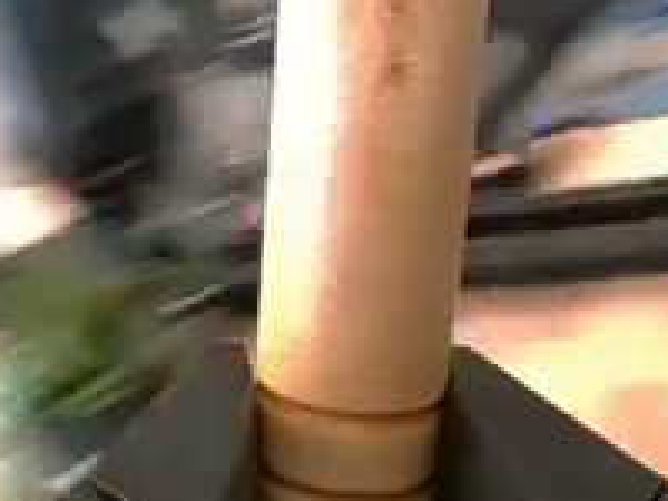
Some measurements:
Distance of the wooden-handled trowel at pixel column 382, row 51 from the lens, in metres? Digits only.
0.089

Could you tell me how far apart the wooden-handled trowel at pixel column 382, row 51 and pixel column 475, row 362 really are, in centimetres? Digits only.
3.2

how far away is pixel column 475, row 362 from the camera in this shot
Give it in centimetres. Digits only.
10.3

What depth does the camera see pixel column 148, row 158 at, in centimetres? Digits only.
61.3

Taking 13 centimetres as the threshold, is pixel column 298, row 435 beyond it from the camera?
nope

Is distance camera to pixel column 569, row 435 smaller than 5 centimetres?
nope

